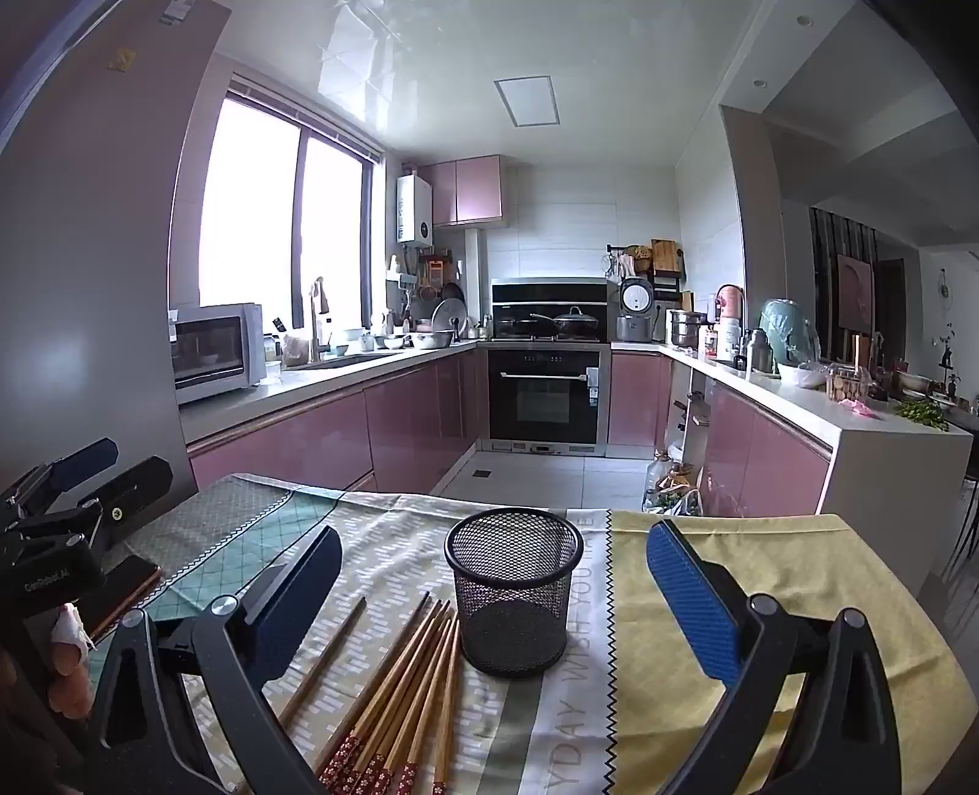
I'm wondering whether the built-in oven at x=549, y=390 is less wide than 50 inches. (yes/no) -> yes
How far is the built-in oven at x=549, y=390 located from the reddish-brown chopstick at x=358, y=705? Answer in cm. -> ~239 centimetres
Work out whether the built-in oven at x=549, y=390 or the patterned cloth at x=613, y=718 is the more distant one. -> the built-in oven
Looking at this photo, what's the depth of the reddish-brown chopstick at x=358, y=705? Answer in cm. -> ~19 centimetres
